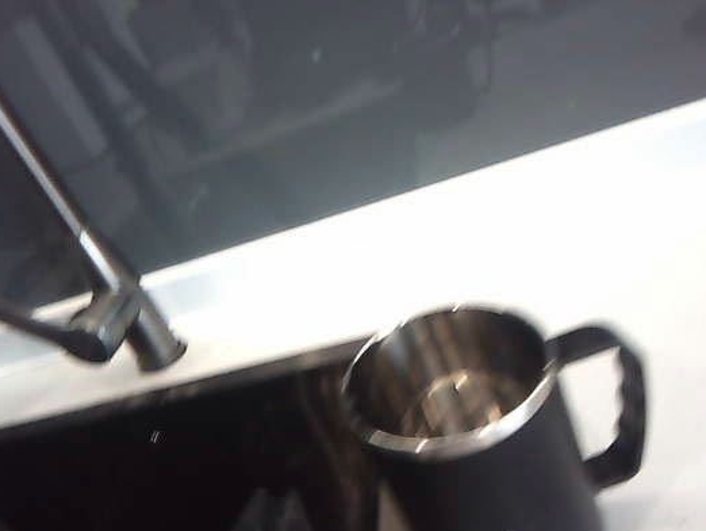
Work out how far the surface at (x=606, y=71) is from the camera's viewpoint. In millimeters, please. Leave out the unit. 490
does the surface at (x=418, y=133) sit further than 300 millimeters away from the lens Yes
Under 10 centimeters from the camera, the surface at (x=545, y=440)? No
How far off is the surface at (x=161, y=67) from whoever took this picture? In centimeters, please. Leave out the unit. 50.8
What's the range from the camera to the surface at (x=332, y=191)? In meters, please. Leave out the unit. 0.556
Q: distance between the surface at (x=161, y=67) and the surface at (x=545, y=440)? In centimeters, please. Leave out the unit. 43.0
